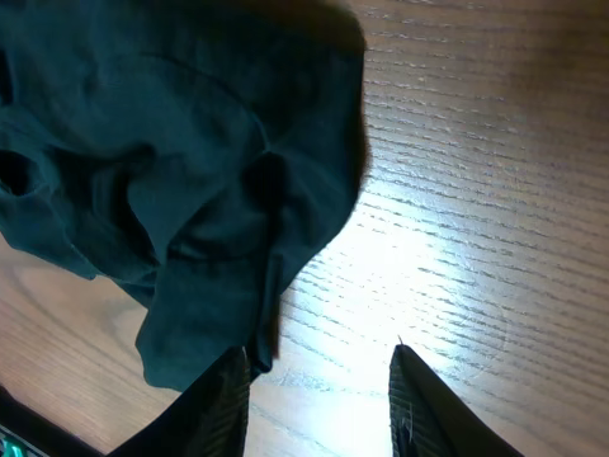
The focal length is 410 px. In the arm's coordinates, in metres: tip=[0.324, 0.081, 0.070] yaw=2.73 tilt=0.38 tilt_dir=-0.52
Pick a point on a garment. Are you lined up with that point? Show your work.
Garment: pixel (141, 127)
Where the gripper would land: (397, 240)
Error right in the picture ~ -0.109 m
Error up in the picture ~ 0.041 m
Picture right, in the arm's axes = (cos(yaw), sin(yaw)) = (cos(2.73), sin(2.73)) = (-0.916, 0.400)
Picture up, in the arm's axes = (-sin(yaw), cos(yaw)) = (-0.400, -0.916)
Move = error right * picture right + error up * picture up = -0.109 * (-0.916, 0.400) + 0.041 * (-0.400, -0.916) = (0.083, -0.081) m
New position = tip + move = (0.324, 0.081) + (0.083, -0.081) = (0.407, 0.000) m
Distance to move = sqrt(0.083**2 + (-0.081)**2) = 0.116 m
Lined up (within 0.02 m)? 0.116 >= 0.02, so no
